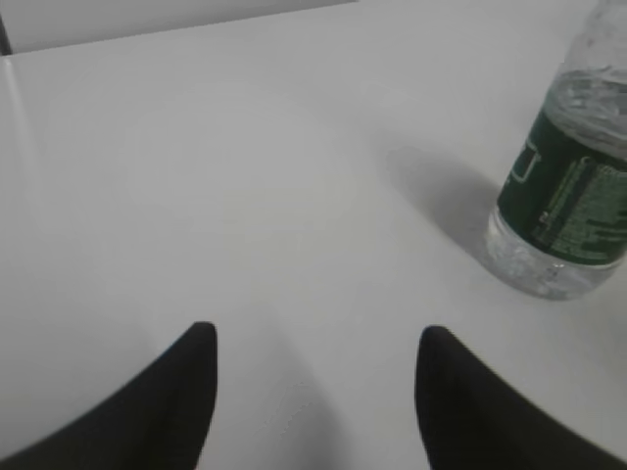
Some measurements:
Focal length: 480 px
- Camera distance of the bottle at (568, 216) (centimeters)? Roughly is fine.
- It's 19 centimeters away.
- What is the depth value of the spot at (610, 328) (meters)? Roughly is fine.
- About 0.21 meters.
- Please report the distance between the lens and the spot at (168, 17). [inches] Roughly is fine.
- The camera is 17 inches from the spot at (168, 17).
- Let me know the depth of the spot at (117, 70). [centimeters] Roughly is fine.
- Close to 35 centimeters.
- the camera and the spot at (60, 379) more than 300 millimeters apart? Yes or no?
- no
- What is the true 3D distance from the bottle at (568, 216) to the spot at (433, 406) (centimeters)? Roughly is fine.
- 12 centimeters or so.
